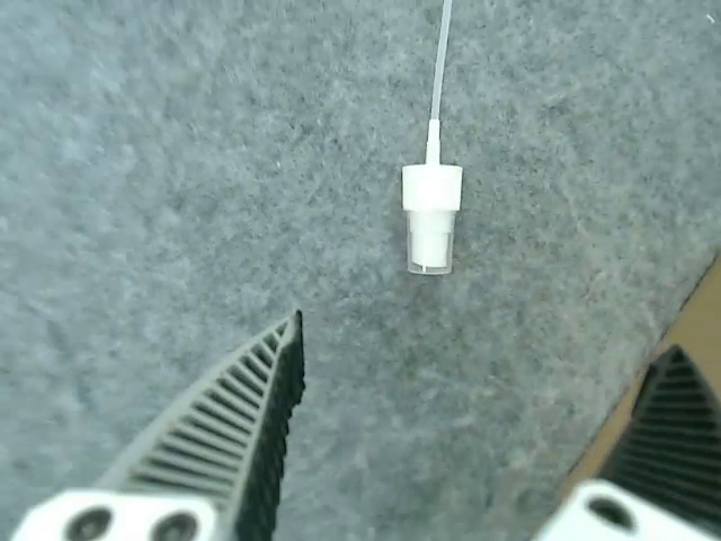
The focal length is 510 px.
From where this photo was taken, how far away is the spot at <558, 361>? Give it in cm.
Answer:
23.0
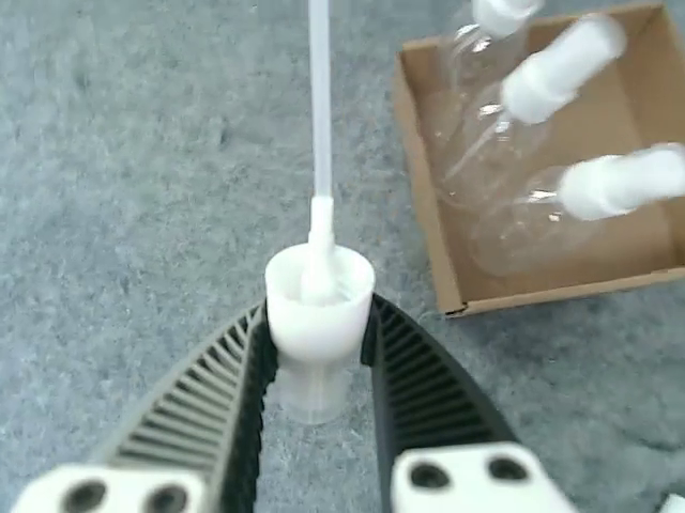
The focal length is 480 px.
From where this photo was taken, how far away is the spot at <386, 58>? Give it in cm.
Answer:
33.6
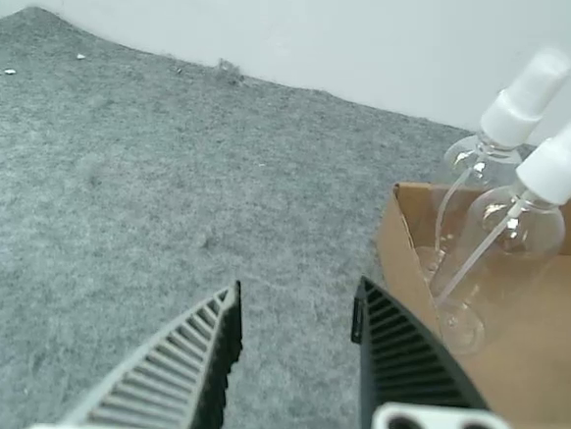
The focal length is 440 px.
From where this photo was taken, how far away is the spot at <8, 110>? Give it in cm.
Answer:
38.6
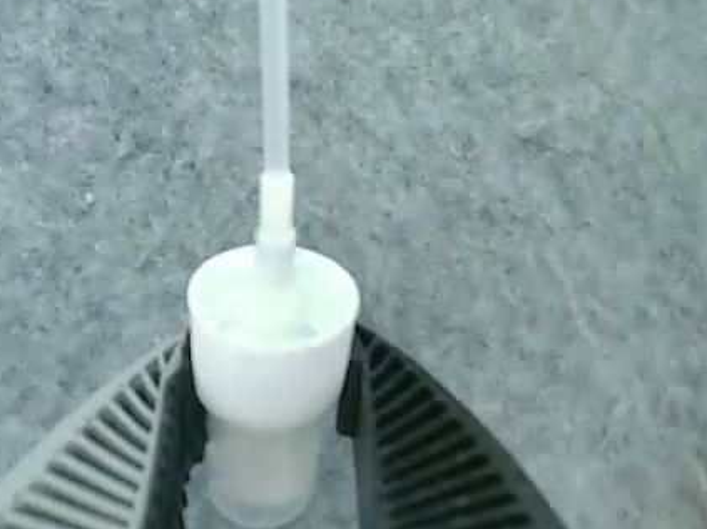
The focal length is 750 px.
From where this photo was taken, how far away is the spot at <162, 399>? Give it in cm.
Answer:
10.9
